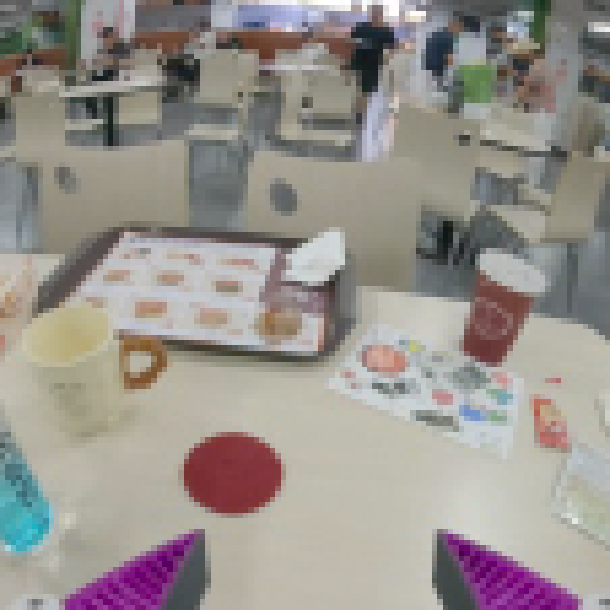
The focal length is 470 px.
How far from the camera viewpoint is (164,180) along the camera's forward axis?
0.893 m

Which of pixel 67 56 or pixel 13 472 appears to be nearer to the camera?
pixel 13 472

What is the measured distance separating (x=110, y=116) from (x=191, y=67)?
3.436 m

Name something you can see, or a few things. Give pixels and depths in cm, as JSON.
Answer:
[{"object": "table", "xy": [315, 574], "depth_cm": 32.4}]

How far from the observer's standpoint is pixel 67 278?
61.8 cm

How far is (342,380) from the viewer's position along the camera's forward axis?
1.699ft

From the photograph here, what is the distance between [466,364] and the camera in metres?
0.568

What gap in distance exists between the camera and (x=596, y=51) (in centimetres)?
522.7

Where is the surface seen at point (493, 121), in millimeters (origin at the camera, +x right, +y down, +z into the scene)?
(1016, -1044, 2319)

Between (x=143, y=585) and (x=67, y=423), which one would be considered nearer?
(x=143, y=585)

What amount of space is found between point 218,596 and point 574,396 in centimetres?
49.2

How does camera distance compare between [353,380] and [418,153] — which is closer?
[353,380]

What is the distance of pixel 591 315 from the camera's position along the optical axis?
2318mm

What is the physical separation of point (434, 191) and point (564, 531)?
5.355 ft

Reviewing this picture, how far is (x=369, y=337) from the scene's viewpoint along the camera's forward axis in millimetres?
592

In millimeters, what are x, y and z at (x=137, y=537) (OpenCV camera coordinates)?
(-140, 185, 335)

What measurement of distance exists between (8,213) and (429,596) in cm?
360.7

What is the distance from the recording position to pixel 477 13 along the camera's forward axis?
6105mm
